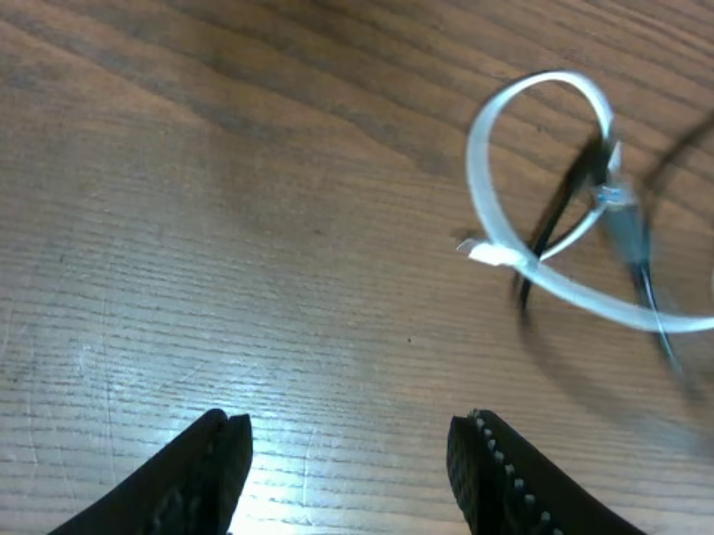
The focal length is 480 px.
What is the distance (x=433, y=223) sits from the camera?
0.727 feet

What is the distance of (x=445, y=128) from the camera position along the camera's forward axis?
8.45 inches

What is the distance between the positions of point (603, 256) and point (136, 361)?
0.749ft

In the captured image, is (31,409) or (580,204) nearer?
(31,409)

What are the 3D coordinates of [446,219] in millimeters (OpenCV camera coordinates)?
(41, -22, 223)

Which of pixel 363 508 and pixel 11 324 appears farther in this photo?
pixel 363 508

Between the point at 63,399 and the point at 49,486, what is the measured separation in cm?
4.0

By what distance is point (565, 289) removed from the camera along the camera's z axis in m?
0.25

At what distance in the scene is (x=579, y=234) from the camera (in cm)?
24.2

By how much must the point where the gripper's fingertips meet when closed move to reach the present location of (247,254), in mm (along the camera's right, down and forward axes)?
(-44, -39, 108)

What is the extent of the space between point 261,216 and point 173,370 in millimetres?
76

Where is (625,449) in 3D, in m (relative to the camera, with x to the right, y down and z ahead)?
(0.154, 0.105, 0.277)

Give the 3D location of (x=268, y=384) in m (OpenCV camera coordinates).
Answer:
(-0.040, 0.052, 0.216)

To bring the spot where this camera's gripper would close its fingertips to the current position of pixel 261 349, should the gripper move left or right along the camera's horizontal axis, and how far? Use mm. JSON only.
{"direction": "left", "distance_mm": 40}

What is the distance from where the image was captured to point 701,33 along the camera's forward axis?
0.782 feet

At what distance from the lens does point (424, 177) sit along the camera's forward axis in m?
0.22

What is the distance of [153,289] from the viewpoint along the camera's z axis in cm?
19.6

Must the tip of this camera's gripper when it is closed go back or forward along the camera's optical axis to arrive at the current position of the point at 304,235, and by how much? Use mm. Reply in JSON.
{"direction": "forward", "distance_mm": 113}

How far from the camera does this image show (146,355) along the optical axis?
7.89 inches

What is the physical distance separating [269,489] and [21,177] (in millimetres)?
169

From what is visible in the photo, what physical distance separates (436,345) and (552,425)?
8.7 cm

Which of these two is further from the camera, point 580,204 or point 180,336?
point 580,204

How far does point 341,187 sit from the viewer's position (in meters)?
0.21

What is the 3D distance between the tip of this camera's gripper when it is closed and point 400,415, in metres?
0.15

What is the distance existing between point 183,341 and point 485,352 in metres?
0.14
